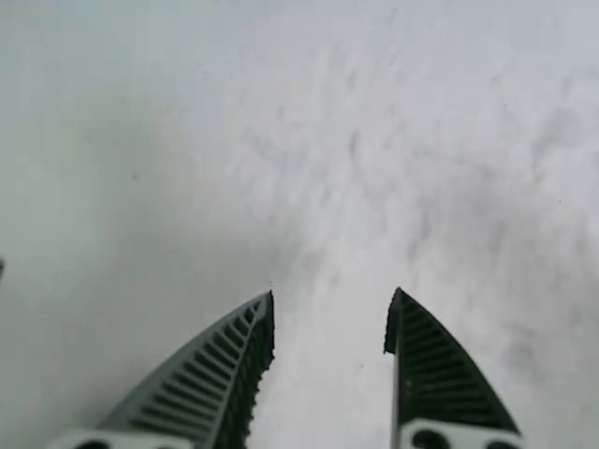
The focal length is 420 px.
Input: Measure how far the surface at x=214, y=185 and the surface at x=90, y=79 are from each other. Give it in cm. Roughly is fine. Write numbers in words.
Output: Eight centimetres
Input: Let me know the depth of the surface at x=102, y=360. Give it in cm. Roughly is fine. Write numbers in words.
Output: Seventeen centimetres
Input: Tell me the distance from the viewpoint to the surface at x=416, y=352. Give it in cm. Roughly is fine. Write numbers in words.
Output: Ten centimetres
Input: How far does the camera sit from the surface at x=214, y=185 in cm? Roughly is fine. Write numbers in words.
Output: Eighteen centimetres
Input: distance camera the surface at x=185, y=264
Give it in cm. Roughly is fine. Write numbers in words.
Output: Eighteen centimetres
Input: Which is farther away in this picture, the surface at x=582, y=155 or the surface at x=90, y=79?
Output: The surface at x=90, y=79
